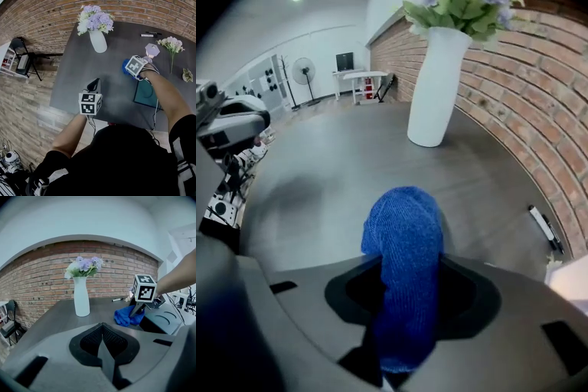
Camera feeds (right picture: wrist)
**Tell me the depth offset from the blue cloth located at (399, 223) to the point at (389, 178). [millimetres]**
109 mm.

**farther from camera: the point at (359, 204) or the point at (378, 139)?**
The point at (378, 139).

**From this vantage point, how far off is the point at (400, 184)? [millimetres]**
197 mm.

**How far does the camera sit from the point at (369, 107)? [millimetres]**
385 mm.

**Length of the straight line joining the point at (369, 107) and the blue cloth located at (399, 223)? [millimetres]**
474 mm.

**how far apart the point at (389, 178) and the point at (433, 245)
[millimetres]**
145 mm.

